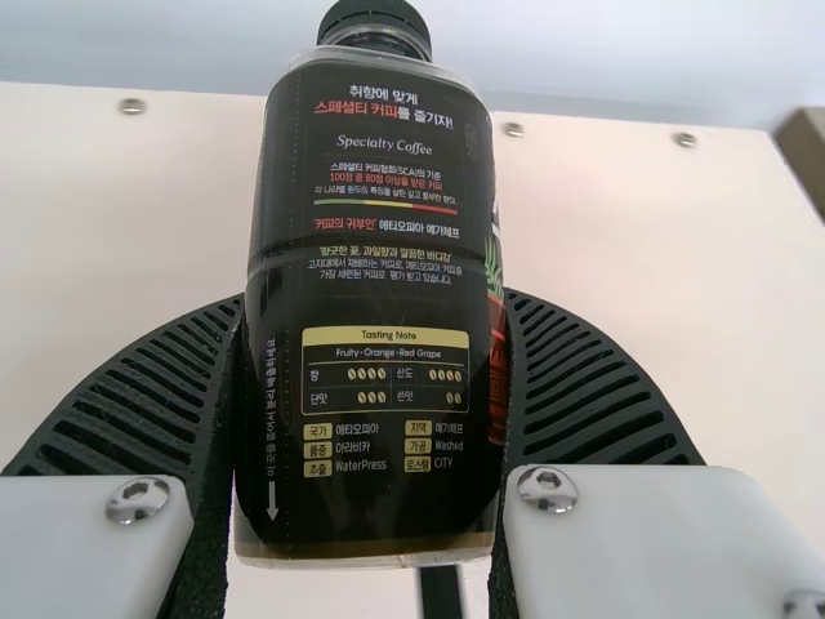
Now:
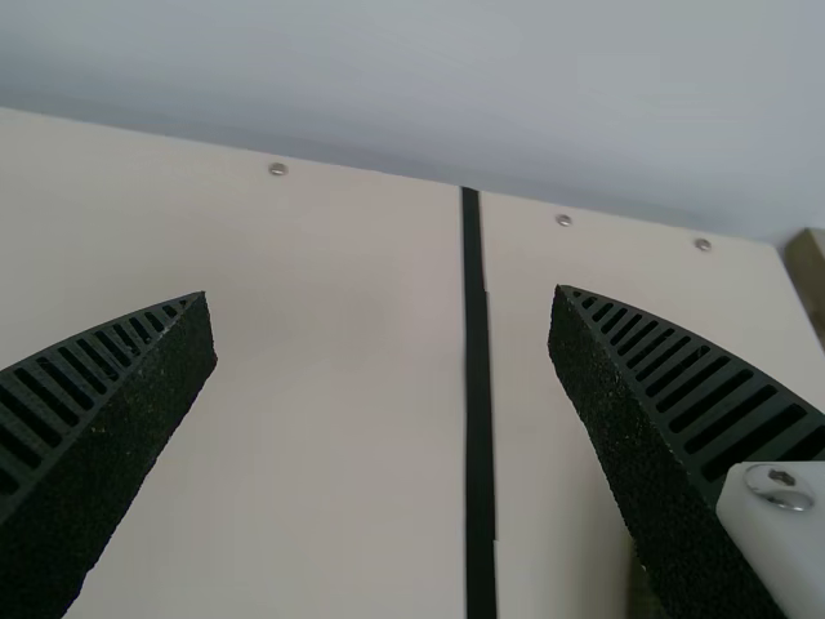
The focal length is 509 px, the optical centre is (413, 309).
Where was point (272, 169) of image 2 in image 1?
[124, 107]
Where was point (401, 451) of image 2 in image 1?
hidden
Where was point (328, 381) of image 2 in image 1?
hidden
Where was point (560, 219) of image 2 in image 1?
[508, 129]
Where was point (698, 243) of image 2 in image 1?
[679, 138]
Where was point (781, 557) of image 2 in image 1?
on the gripper
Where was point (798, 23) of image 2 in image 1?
out of view
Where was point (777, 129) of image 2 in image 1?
out of view
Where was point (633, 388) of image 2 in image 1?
on the gripper
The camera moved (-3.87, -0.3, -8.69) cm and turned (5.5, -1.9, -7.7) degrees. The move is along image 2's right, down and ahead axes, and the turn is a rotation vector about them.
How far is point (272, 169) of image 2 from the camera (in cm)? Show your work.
Match in image 1: (124, 107)
Lens distortion: small
Without the rotation = (124, 107) rotated by (-5.5, 1.9, 7.7) degrees = (180, 131)
Disparity in x = 180 - 272 = -92 px
Pixels from centre = 180 - 413 = -233 px
Depth = (focal length * move right - pixels from centre * move ahead) / disparity = (509 * (-3.87) - (-233) * (-8.69)) / (-92) = (-1969.83 - 2024.77) / (-92) = -3994.6 / (-92) = 43.4 cm
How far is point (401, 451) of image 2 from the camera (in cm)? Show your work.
Match in image 1: hidden, so can't triangulate
Depth by eye: about 31.6 cm
